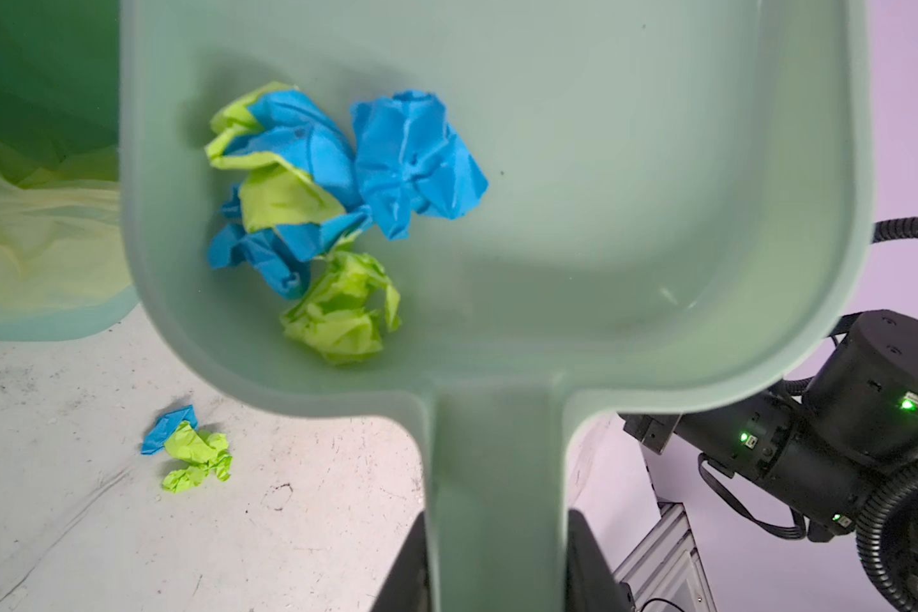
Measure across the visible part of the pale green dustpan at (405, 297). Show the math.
Physical size: about 12.9 cm
Edge pixels: (141, 297), (848, 297)
Size in the image = 848 - 141 = 707 px
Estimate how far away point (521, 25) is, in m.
0.104
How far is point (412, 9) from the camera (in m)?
0.104
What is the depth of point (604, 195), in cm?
10.8
